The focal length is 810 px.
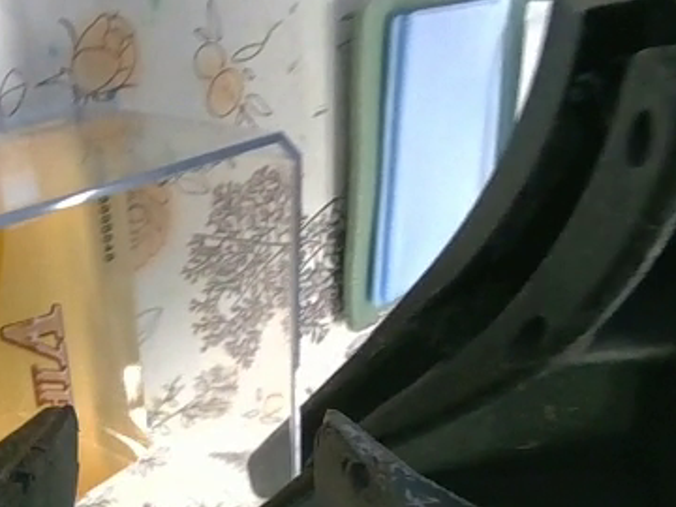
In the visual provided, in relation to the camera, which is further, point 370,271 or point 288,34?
point 370,271

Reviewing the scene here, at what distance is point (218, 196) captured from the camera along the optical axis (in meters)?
0.22

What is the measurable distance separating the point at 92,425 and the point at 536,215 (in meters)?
0.12

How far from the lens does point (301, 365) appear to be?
0.27 metres

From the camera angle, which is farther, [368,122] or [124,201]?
[368,122]

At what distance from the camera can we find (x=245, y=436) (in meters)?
0.25

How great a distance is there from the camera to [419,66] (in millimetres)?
259

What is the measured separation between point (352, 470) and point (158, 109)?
0.12 m

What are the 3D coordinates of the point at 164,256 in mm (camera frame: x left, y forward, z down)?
(46, 209, 1)

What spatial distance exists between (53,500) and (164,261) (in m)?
0.10

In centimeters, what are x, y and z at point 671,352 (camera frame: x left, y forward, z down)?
(-4.8, 12.7, 1.5)

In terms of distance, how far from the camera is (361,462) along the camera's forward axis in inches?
4.45

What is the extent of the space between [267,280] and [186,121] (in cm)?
5.9

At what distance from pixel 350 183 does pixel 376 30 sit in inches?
1.83

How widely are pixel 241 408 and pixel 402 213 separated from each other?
3.25 inches

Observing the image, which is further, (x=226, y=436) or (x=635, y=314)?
(x=226, y=436)

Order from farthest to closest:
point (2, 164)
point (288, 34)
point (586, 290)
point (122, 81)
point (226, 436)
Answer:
1. point (226, 436)
2. point (288, 34)
3. point (122, 81)
4. point (2, 164)
5. point (586, 290)

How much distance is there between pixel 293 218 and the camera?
0.25 m

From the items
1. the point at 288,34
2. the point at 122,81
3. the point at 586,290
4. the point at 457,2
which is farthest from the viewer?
the point at 457,2

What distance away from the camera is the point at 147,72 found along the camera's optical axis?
0.19 metres

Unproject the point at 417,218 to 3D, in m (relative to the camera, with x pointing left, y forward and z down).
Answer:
(-0.025, 0.280, -0.011)

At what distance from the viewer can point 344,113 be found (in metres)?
0.25

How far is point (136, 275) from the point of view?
0.20 m
